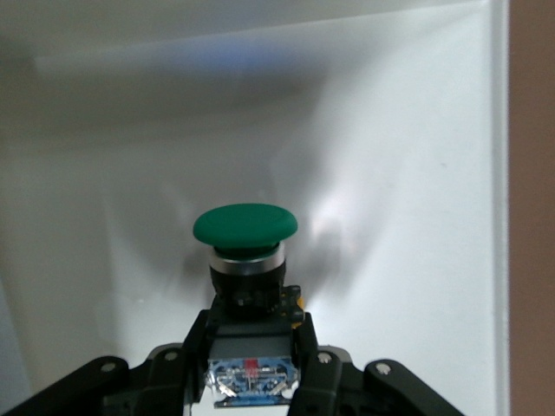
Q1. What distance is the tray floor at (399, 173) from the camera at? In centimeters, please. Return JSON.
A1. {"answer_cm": 17.2}

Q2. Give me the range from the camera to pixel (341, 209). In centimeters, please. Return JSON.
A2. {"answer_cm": 17.5}

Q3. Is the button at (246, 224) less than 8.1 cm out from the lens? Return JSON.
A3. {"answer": false}

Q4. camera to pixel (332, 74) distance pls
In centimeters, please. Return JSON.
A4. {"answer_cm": 16.4}

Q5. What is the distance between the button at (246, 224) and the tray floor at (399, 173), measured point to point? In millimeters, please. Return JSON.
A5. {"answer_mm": 91}

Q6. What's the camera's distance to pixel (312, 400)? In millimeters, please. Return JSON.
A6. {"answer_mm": 89}

